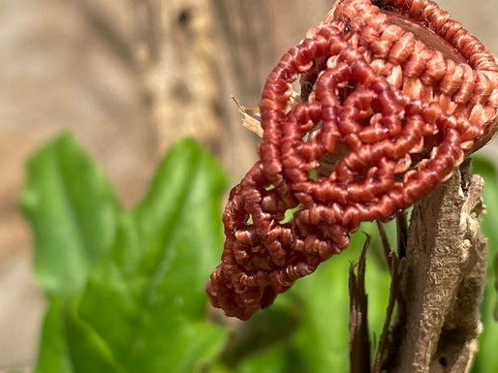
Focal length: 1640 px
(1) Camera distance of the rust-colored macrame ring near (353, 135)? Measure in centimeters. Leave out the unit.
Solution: 17.8
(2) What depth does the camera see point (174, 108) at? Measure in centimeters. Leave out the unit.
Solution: 34.0
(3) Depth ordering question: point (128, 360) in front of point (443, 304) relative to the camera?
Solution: No
